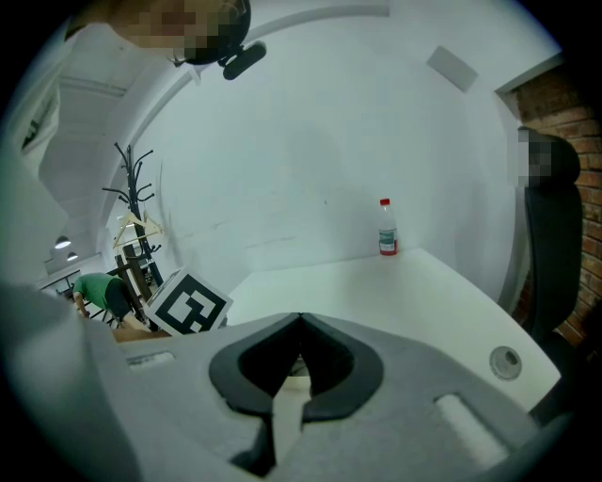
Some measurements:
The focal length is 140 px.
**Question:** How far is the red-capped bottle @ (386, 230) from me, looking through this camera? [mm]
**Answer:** approx. 437 millimetres

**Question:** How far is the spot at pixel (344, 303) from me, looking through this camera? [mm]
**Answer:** approx. 346 millimetres

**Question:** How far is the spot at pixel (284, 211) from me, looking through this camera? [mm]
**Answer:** approx. 608 millimetres

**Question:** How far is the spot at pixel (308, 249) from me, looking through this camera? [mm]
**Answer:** approx. 626 millimetres

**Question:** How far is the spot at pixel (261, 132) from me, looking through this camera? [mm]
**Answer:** approx. 536 millimetres

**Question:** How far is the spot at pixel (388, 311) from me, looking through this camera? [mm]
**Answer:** approx. 274 millimetres

